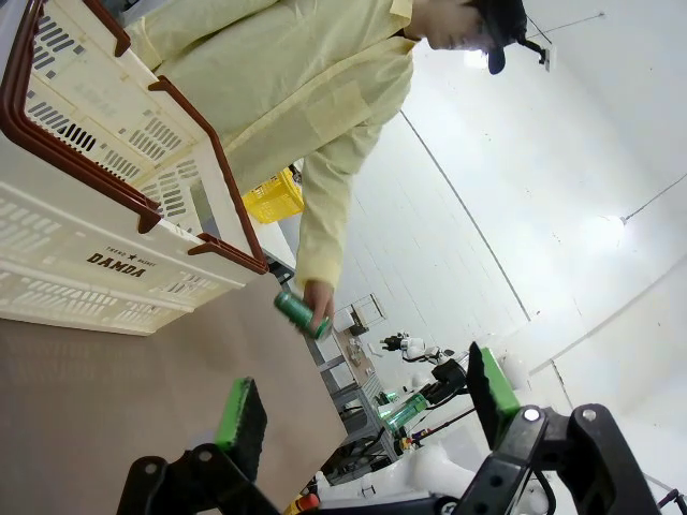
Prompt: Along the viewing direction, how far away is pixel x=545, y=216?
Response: 4.20 meters.

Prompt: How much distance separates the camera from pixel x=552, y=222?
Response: 4.17 meters.

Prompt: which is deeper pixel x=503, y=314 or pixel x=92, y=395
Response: Pixel x=503, y=314.

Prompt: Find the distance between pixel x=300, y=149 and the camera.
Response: 0.88 meters.

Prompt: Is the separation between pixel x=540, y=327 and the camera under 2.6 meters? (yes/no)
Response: No.

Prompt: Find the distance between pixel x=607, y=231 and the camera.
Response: 3.95 meters.

